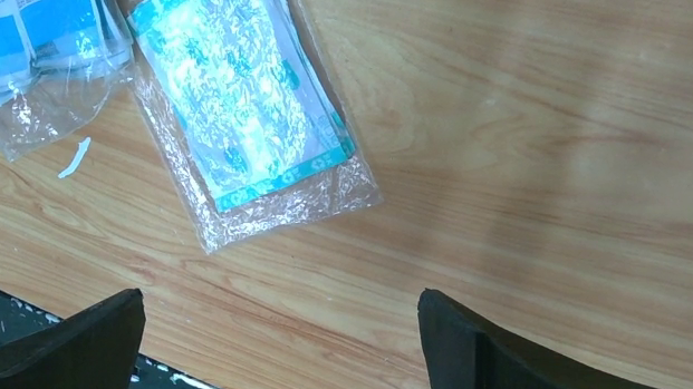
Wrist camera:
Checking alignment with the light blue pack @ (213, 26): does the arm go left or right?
left
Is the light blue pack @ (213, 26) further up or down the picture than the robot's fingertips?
up
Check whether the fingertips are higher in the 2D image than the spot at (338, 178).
no
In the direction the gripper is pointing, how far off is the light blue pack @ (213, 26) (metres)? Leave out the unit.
0.096
